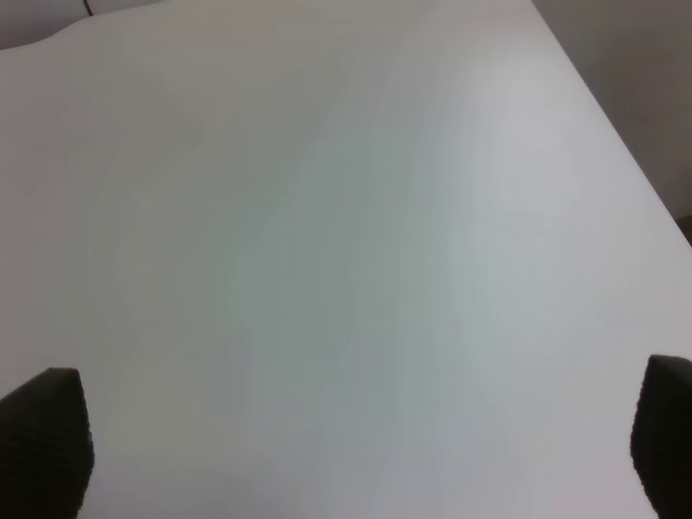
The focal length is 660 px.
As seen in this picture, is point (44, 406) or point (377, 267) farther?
point (377, 267)

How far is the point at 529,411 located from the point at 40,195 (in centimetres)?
37.5

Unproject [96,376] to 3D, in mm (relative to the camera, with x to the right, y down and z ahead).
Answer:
(-149, 69, 394)

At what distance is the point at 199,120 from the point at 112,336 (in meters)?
0.21

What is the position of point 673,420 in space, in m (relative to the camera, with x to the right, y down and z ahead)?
(0.053, 0.026, 0.109)

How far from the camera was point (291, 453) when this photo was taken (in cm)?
36.1

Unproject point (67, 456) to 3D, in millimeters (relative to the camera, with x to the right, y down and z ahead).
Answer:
(-47, 33, 111)

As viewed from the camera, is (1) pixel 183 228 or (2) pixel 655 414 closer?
(2) pixel 655 414

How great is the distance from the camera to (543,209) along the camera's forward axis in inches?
18.70

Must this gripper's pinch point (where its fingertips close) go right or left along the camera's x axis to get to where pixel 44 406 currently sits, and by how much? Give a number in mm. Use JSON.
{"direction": "left", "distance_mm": 50}

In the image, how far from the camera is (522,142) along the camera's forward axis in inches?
20.52

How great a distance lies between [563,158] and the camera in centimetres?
50.9

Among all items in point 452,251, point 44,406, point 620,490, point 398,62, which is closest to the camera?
point 44,406

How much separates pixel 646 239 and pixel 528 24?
27.1 centimetres

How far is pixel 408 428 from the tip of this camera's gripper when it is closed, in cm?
25.9

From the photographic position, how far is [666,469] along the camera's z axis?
4.40 inches

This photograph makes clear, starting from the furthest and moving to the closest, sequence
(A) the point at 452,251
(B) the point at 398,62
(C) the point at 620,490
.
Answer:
1. (B) the point at 398,62
2. (A) the point at 452,251
3. (C) the point at 620,490

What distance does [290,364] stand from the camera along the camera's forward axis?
15.61 inches

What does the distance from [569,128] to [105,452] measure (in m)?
0.41

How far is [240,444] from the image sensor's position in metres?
0.36

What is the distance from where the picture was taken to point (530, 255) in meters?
0.45

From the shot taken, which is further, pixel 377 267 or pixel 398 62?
pixel 398 62

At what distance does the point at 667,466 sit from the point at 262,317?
326mm

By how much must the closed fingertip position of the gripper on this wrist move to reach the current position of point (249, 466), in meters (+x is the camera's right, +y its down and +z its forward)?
(-0.056, 0.081, 0.237)

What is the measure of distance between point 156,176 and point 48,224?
0.08 meters

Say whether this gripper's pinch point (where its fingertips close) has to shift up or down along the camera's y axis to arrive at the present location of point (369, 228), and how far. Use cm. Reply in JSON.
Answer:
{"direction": "up", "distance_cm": 5.2}

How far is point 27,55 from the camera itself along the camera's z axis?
1.988 feet
